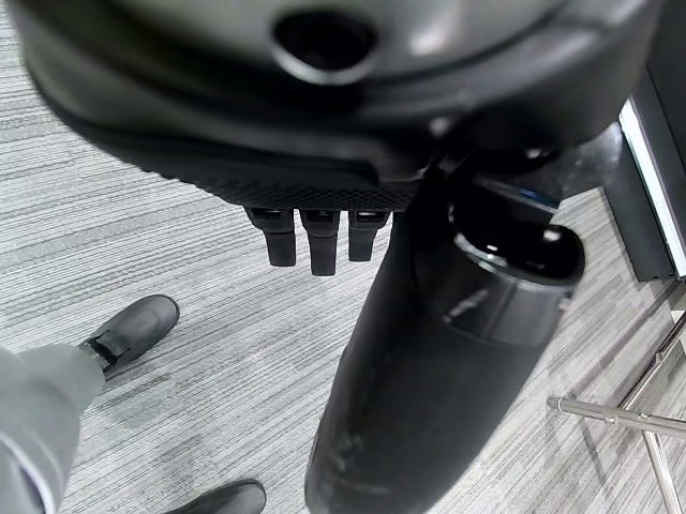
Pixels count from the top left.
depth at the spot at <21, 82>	464 mm
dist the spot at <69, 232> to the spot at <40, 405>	365 mm
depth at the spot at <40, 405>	210 mm
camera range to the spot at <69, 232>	470 mm
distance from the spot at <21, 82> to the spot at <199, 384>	522 mm
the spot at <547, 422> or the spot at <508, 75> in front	the spot at <508, 75>
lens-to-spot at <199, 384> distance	518 mm
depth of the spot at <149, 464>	479 mm
